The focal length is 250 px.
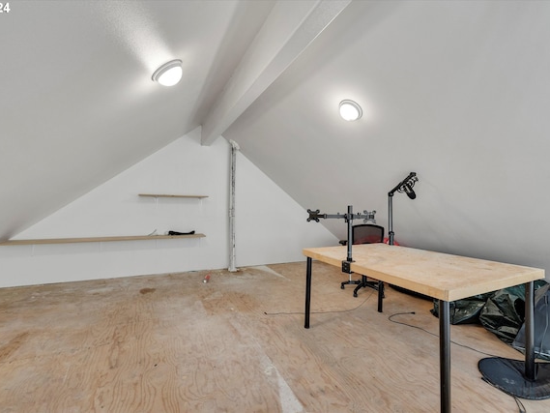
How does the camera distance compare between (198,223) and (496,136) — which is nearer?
(496,136)

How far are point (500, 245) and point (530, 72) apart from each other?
1.78 metres

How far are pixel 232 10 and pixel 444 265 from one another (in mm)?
2092

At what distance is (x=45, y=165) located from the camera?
213 centimetres

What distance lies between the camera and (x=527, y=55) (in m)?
1.27

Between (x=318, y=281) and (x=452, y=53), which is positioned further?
(x=318, y=281)

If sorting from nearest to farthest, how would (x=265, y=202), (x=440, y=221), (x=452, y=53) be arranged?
1. (x=452, y=53)
2. (x=440, y=221)
3. (x=265, y=202)

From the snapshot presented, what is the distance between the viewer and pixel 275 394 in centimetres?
146

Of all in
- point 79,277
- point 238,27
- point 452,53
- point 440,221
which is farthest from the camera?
point 79,277

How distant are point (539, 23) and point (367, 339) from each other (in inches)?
86.4

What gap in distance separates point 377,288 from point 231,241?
2.42 m

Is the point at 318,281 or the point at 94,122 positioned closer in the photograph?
the point at 94,122

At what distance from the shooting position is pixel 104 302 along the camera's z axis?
286 centimetres

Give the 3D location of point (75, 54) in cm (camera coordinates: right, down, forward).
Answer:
(-96, -73, 124)

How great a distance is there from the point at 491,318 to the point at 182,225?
4077mm

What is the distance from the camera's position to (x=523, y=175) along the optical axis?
1762 millimetres

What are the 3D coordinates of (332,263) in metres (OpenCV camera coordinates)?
(0.43, 0.42, 1.87)

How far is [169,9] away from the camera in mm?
1300

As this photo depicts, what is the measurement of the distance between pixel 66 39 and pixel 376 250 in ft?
7.86

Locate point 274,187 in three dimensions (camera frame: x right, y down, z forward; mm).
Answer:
(-16, -370, 4891)

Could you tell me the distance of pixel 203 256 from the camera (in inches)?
173

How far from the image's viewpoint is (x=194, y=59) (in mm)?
1922

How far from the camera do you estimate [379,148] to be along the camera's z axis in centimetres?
240
